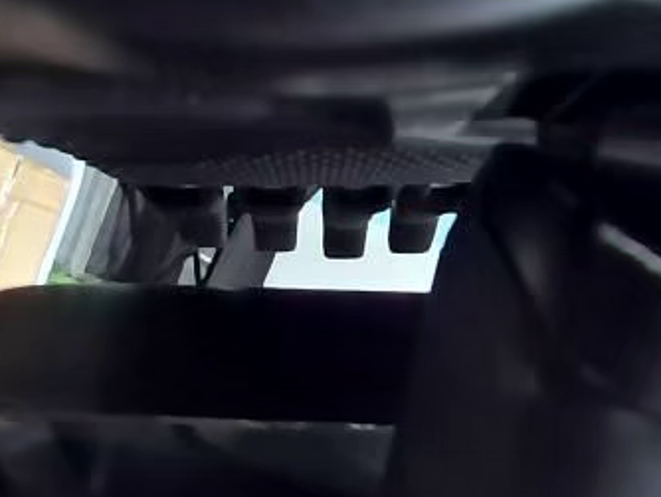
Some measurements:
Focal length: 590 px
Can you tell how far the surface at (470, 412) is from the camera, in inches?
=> The camera is 2.2 in from the surface at (470, 412).
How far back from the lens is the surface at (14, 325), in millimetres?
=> The surface at (14, 325) sits about 107 mm away.
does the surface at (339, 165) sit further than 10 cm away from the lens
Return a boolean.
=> False
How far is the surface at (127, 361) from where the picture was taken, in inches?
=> I'd estimate 4.1 in.
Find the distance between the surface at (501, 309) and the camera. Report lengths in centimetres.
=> Roughly 5.4 cm from the viewpoint.
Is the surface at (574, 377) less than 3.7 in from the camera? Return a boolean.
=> True
